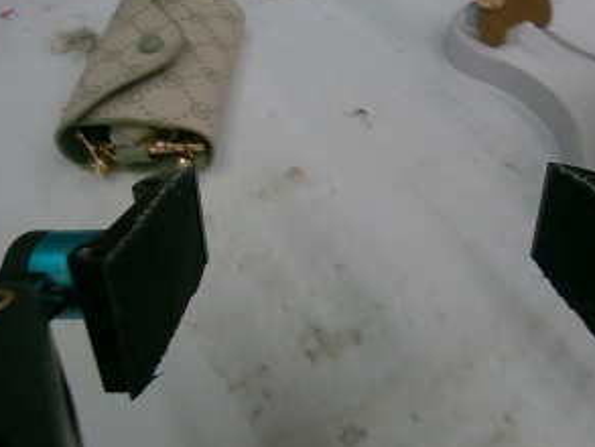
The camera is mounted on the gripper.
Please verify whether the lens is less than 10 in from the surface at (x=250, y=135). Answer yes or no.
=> yes
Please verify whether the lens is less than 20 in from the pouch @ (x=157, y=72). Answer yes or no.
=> yes
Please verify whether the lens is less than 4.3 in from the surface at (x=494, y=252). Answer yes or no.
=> no
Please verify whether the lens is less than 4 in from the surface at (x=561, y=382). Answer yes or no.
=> no
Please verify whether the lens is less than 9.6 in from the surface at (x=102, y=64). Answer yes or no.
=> yes
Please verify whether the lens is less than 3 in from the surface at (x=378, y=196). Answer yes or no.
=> no
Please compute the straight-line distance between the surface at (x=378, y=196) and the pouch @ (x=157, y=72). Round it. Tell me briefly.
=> It's about 4 in.
